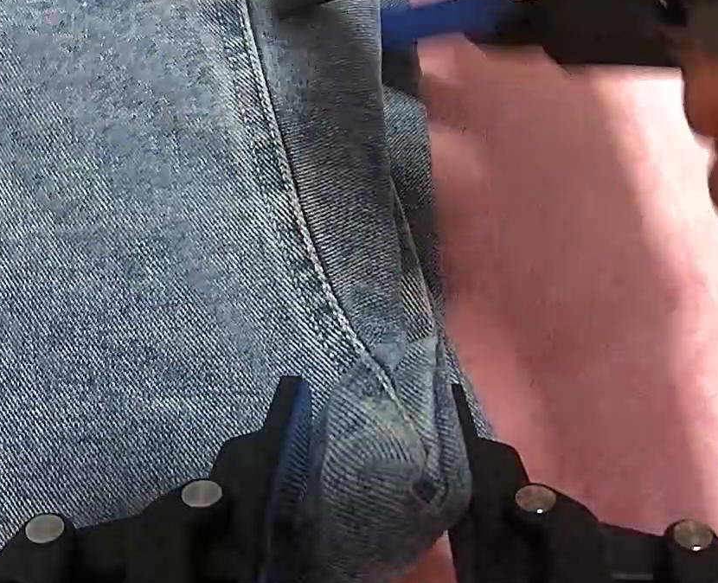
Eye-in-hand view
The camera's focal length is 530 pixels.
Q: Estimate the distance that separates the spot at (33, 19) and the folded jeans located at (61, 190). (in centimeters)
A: Close to 6.5 cm.
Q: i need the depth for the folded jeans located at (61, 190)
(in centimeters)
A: Its depth is about 12.1 cm.
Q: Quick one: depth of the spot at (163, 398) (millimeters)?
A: The depth is 118 mm.
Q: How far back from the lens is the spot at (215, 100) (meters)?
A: Its depth is about 0.146 m.
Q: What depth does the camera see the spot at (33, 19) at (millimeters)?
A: It's about 128 mm away.
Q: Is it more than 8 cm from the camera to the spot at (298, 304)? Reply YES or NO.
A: YES.
